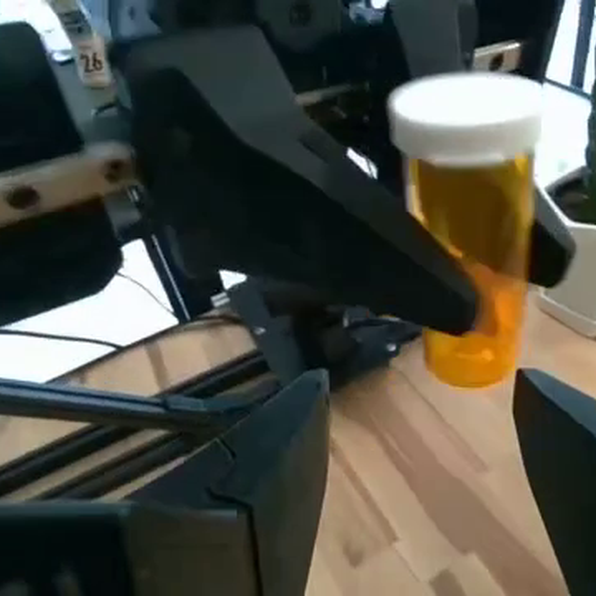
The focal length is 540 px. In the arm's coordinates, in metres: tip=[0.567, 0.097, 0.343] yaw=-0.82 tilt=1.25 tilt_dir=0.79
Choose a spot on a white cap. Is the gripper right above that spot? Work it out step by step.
White cap: at (466, 115)
Going straight down, the gripper lands at: (429, 390)
Offset right in the image ≈ 0.008 m
Offset up in the image ≈ 0.000 m
Image right, in the arm's axes = (cos(yaw), sin(yaw)) = (cos(-0.82), sin(-0.82)) = (0.682, -0.731)
Image up, in the arm's axes = (-sin(yaw), cos(yaw)) = (0.731, 0.682)
Move = offset right × image right + offset up × image up = 0.008 × (0.682, -0.731) + 0.000 × (0.731, 0.682) = (0.005, -0.006) m
Target = tip + move = (0.567, 0.097) + (0.005, -0.006) = (0.572, 0.091) m
Distance to move = √(0.005² + (-0.006)²) = 0.008 m
Lined up (within 0.02 m)? 0.008 < 0.02, so yes
